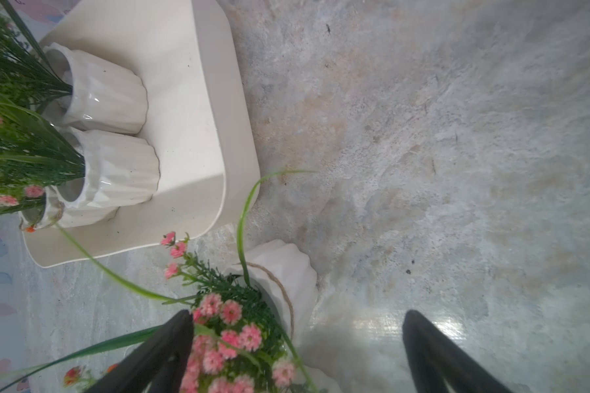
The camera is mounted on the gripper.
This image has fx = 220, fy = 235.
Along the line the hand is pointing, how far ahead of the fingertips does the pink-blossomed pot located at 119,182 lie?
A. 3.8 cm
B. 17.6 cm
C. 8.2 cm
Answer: B.
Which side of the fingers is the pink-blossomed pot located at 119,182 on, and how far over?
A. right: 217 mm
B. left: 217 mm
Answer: B.
